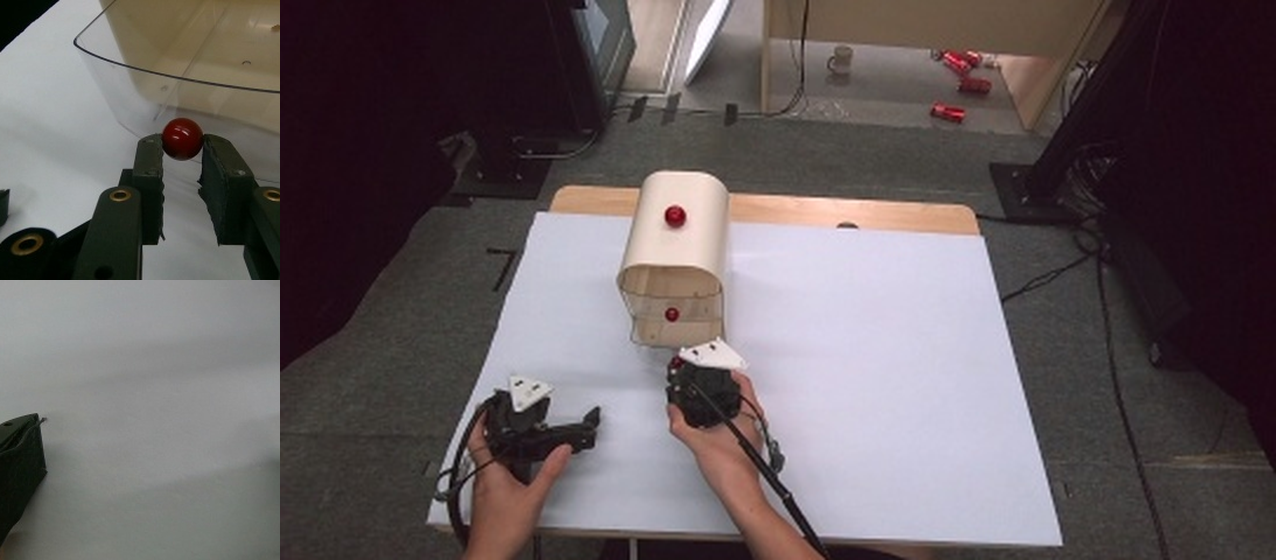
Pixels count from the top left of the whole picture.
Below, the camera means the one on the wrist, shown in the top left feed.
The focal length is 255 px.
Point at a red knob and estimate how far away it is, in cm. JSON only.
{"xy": [182, 138], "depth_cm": 9.7}
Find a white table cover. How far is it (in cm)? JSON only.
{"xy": [32, 117], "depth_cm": 22.0}
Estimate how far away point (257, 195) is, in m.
0.070
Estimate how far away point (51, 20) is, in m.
0.321
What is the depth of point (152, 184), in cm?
7.2
